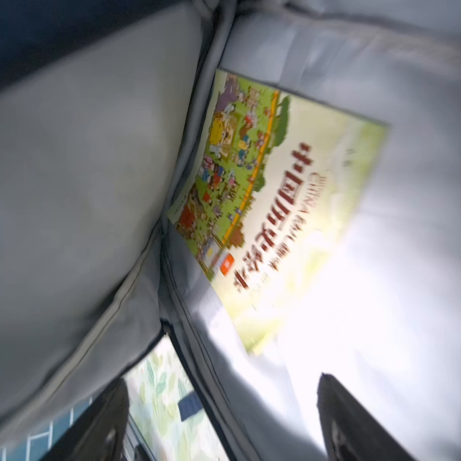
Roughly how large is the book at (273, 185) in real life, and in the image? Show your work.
Real size ≈ 16.0 cm
Edge pixels: (229, 315), (303, 98)
Size in the image = √((303 - 229)² + (315 - 98)²) = 229 px
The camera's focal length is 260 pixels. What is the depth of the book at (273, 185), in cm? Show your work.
Depth = focal length × real size / size in the image = 260 × 16.0 / 229 = 18.2 cm
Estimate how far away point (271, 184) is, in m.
0.178
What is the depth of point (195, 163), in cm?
24.8
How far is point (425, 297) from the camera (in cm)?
11.8
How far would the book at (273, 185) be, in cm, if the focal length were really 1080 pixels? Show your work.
Depth = focal length × real size / size in the image = 1080 × 16.0 / 229 = 75.5 cm
